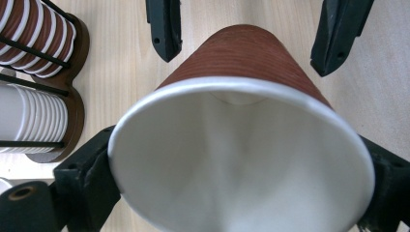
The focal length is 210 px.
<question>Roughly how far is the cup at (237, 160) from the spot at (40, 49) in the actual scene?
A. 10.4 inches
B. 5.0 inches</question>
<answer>A</answer>
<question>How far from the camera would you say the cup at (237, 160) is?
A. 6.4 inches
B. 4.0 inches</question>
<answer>B</answer>
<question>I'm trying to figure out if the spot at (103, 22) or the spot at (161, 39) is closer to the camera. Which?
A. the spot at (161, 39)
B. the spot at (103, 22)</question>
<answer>A</answer>
